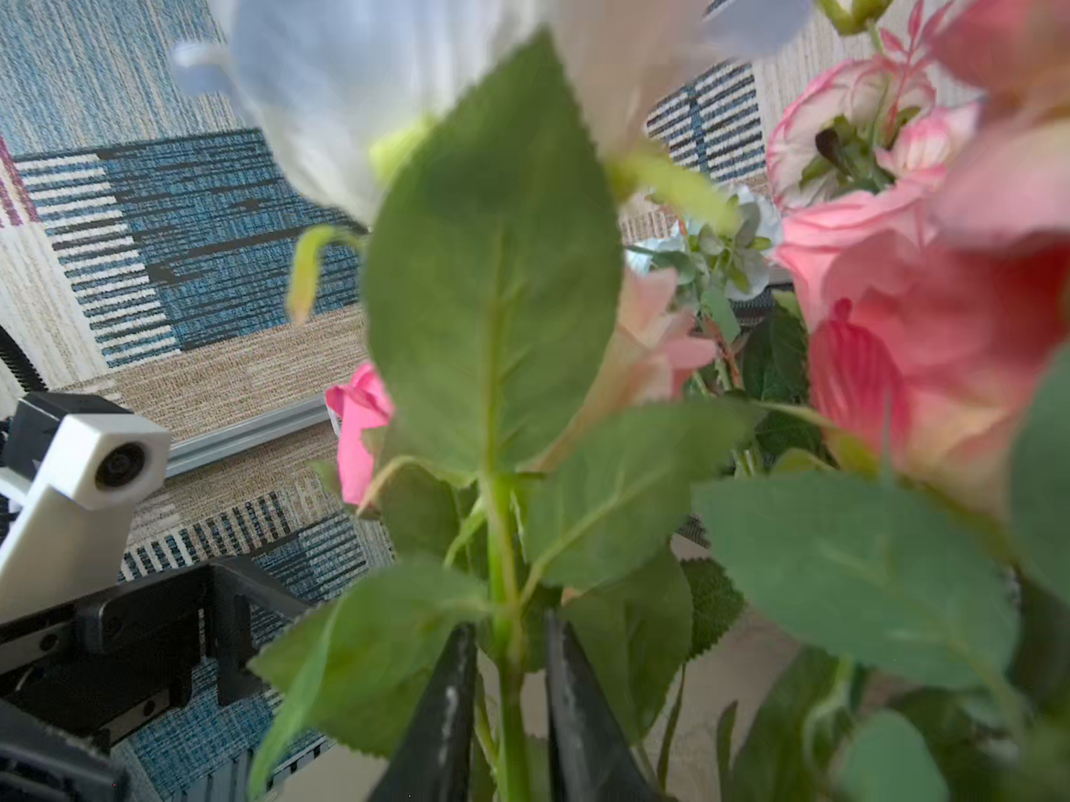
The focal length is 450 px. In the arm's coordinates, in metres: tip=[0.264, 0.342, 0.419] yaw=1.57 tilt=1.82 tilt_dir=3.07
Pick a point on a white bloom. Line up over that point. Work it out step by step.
White bloom: pixel (338, 73)
Spot straight below the gripper: (513, 677)
Gap right in the picture ≈ 0.000 m
Gap up in the picture ≈ -0.004 m
Picture right, in the arm's axes = (cos(yaw), sin(yaw)) = (cos(1.57), sin(1.57)) = (0.001, 1.000)
Picture up, in the arm's axes = (-sin(yaw), cos(yaw)) = (-1.000, 0.001)
Move = gap right · picture right + gap up · picture up = 0.000 · (0.001, 1.000) + (-0.004) · (-1.000, 0.001) = (0.004, 0.000) m
Target = tip + move = (0.264, 0.342) + (0.004, 0.000) = (0.268, 0.342) m
Distance to move = √(0.004² + 0.000²) = 0.004 m
Lined up before moving (within 0.02 m)? 0.004 < 0.02, so yes
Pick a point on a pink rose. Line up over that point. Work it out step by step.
Pink rose: pixel (360, 402)
Spot straight below the gripper: (513, 677)
Gap right in the picture ≈ -0.045 m
Gap up in the picture ≈ 0.083 m
Picture right, in the arm's axes = (cos(yaw), sin(yaw)) = (cos(1.57), sin(1.57)) = (0.001, 1.000)
Picture up, in the arm's axes = (-sin(yaw), cos(yaw)) = (-1.000, 0.001)
Move = gap right · picture right + gap up · picture up = -0.045 · (0.001, 1.000) + 0.083 · (-1.000, 0.001) = (-0.083, -0.045) m
Target = tip + move = (0.264, 0.342) + (-0.083, -0.045) = (0.181, 0.297) m
Distance to move = √((-0.083)² + (-0.045)²) = 0.094 m
Lined up before moving (within 0.02 m)? 0.094 ≥ 0.02, so no
